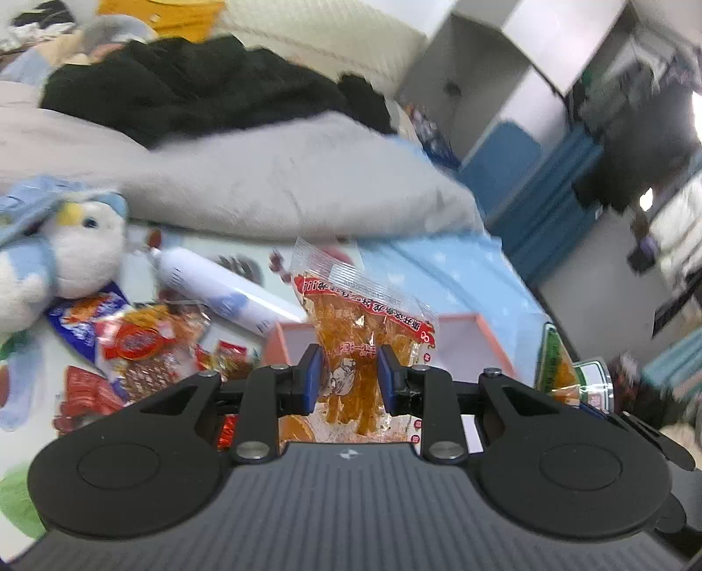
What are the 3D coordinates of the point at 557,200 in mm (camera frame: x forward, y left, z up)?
(2038, -1508, 558)

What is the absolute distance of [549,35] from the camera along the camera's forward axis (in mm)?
1219

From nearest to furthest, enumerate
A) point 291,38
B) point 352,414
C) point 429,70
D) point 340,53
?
point 352,414
point 291,38
point 340,53
point 429,70

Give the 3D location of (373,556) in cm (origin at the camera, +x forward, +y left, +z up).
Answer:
(3.4, -0.3, -4.0)

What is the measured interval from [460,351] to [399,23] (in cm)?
183.2

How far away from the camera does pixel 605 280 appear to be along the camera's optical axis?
71.58 inches

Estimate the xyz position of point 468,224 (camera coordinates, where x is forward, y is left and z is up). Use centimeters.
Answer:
(91.1, -34.0, 15.0)

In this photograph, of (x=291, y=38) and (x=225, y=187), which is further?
(x=291, y=38)

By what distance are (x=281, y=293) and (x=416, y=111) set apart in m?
1.899

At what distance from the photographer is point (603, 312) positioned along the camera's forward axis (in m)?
1.816

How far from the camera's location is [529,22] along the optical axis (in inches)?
45.33

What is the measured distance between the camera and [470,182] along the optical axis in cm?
184.7

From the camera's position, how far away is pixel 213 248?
498mm

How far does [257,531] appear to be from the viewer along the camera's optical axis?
0.038m

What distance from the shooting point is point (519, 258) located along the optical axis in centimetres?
233.3

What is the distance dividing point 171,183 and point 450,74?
203.1cm

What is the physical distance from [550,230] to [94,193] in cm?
253.7

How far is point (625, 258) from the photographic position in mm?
1672

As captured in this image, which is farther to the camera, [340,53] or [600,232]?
[600,232]

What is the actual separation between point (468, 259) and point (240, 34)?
1.521m

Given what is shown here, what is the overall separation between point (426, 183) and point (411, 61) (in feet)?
4.676

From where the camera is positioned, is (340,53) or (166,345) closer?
(166,345)

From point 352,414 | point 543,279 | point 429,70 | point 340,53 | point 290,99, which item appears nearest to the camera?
point 352,414
